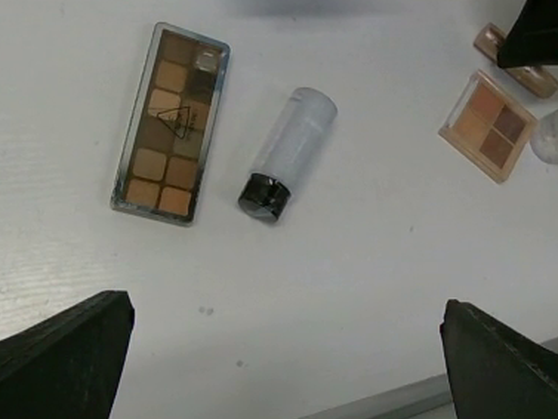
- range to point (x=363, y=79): 0.445 m
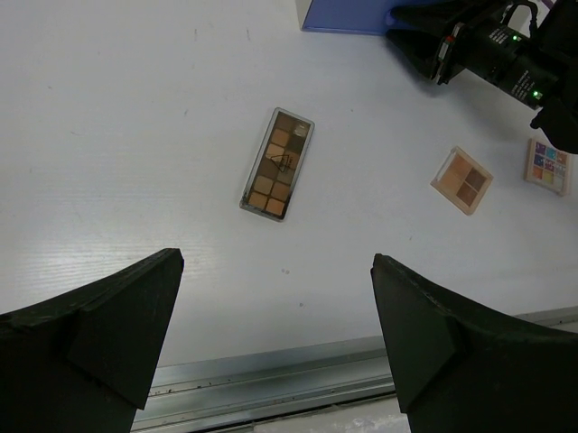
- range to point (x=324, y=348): 0.389 m
